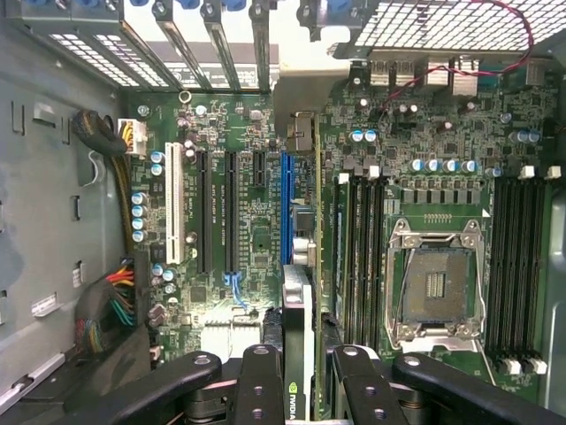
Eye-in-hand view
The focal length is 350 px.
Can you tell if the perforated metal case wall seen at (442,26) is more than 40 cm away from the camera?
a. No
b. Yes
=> a. No
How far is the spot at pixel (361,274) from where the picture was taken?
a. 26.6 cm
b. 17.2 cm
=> a. 26.6 cm
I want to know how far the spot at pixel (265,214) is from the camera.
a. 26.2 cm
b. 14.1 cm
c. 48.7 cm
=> a. 26.2 cm
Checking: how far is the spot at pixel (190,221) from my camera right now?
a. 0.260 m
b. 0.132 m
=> a. 0.260 m
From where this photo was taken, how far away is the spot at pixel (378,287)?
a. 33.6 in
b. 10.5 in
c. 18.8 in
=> b. 10.5 in
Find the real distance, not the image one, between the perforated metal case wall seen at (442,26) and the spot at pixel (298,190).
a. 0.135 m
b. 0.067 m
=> a. 0.135 m
